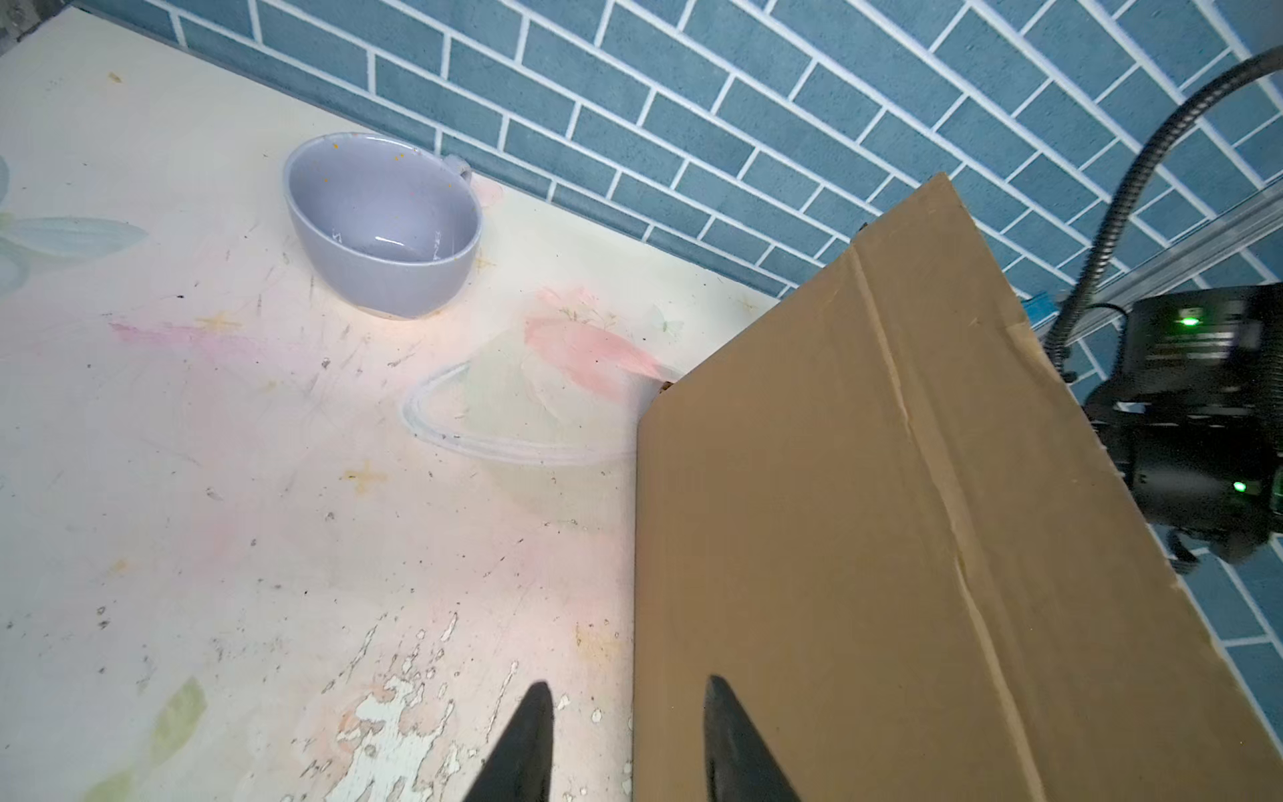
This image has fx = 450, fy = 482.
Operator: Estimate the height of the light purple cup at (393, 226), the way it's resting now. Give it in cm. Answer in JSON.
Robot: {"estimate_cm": 7.7}
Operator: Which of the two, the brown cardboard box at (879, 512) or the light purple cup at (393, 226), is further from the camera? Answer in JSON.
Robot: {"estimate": "light purple cup"}
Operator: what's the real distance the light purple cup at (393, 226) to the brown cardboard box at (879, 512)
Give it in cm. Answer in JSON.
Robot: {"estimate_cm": 41.2}
